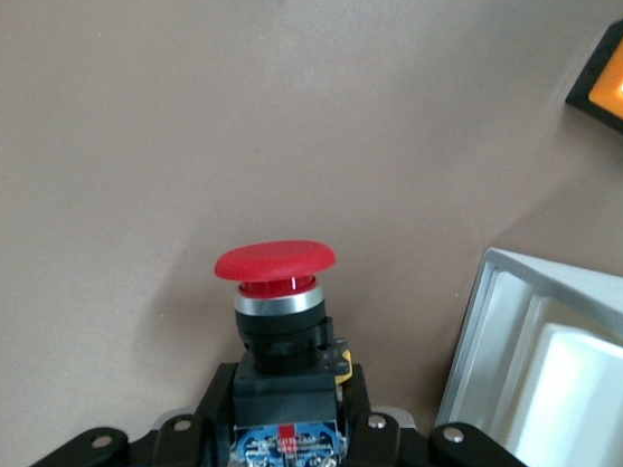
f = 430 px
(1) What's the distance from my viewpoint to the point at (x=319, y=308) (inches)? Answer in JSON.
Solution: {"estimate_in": 5.5}
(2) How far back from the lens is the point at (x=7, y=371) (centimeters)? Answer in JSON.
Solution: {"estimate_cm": 41.0}
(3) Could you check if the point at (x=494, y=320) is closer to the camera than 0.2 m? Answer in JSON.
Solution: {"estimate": false}
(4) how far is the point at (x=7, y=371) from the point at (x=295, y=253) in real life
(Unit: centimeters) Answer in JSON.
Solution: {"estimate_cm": 40.6}
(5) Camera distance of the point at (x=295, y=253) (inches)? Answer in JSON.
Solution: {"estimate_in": 5.7}
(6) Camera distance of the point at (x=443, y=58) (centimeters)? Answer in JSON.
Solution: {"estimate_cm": 35.0}
